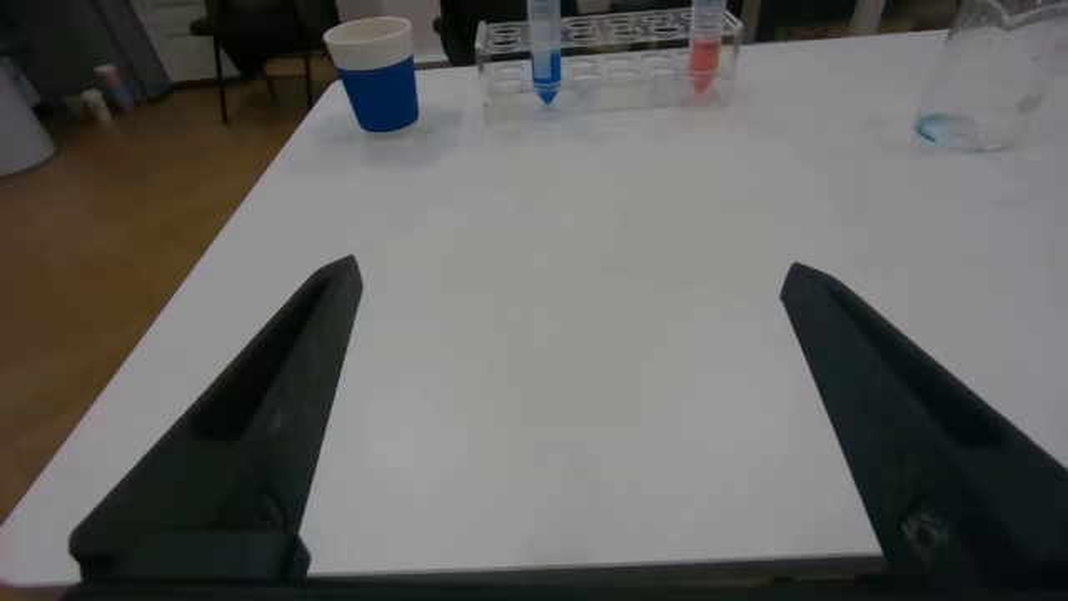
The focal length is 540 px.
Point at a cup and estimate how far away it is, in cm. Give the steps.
Location: (369, 42)
Edges: (341, 77), (412, 71)
Apparent size = √((412 - 341)² + (77 - 71)²) = 71 px
Real size ≈ 6.3 cm
Distance from the camera = focal length · real size / apparent size = 540 · 6.3 / 71 = 47.9 cm
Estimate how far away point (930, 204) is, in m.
0.372
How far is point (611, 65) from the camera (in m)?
0.584
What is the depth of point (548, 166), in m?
0.449
